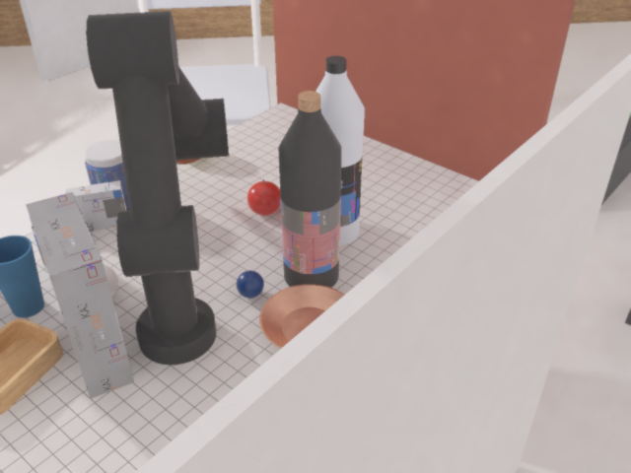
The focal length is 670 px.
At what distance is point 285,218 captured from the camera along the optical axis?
963 mm

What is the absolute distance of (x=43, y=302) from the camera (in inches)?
39.59

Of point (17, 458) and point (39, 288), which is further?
point (39, 288)

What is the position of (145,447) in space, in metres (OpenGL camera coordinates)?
(-0.207, -0.258, -0.811)

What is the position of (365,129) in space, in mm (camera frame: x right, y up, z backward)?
(105, 226, -1404)

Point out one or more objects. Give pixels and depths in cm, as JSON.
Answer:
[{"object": "box", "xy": [100, 204], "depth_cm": 112.8}]

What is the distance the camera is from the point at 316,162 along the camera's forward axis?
0.89 meters

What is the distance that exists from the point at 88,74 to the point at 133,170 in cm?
296.2

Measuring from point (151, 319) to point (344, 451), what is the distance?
36.7 cm

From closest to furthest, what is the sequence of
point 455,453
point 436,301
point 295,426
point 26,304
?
point 295,426
point 436,301
point 26,304
point 455,453

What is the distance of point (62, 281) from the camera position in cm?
75.0

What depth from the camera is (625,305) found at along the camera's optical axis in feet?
6.86

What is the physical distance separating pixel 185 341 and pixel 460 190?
61.2 centimetres

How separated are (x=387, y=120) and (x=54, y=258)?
2.573 ft

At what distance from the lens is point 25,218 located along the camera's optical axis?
8.122 feet

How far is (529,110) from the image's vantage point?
44.61 inches

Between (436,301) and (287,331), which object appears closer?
(436,301)

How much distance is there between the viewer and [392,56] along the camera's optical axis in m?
1.27
